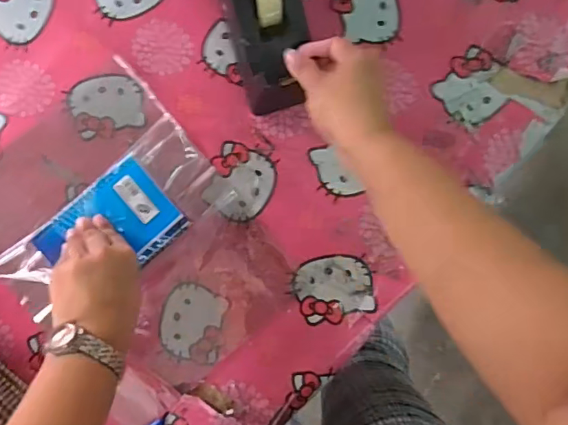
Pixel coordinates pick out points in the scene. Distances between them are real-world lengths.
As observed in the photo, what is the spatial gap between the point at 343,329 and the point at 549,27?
39.5cm

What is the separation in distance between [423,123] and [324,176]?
0.12 metres

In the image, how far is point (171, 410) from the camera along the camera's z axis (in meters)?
0.54

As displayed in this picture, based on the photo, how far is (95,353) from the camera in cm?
39.2

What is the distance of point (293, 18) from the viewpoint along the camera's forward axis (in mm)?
511

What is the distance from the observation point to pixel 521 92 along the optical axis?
600mm

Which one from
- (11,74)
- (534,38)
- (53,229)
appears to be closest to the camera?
(53,229)

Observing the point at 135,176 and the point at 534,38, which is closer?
the point at 135,176

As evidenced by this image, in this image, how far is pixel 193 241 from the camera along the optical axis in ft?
1.85

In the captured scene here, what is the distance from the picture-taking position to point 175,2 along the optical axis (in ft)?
1.87

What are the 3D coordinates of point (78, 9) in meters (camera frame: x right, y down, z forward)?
(-0.231, -0.229, 0.552)

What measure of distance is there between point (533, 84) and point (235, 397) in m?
0.46

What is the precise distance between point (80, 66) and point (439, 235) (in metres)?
0.41

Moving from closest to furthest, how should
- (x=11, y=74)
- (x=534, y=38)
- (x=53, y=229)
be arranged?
(x=53, y=229) < (x=11, y=74) < (x=534, y=38)

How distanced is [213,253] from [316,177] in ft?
0.46

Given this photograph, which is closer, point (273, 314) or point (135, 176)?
point (135, 176)

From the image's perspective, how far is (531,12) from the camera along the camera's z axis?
0.60m

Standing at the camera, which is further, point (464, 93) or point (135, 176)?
point (464, 93)

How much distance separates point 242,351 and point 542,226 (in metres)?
1.12

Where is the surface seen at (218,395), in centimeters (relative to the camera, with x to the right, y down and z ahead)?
(-7.2, 19.4, 55.2)

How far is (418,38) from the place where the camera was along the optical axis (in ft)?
1.94

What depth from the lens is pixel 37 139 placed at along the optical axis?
1.782 ft

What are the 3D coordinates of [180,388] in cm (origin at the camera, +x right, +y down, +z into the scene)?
(-11.2, 18.7, 54.5)
